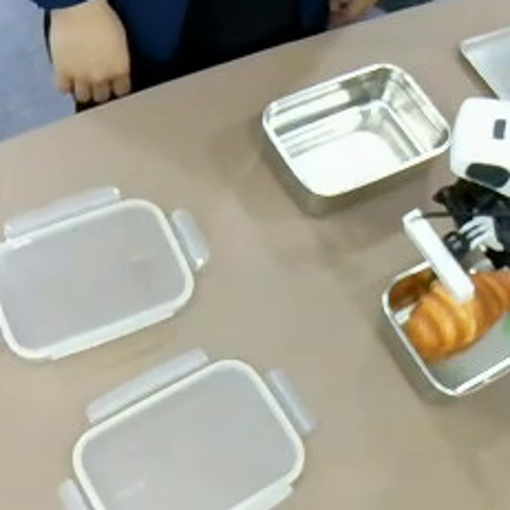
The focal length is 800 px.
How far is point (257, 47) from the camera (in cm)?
93.0
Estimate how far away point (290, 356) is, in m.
0.752
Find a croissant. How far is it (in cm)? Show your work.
Position in the image: (442, 327)
Edge pixels: (434, 280), (483, 334)
Apparent size = √((483 - 434)² + (334 - 280)²) = 73 px
Real size ≈ 7.0 cm
Distance = focal length · real size / apparent size = 800 · 7.0 / 73 = 76.7 cm
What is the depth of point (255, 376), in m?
0.736
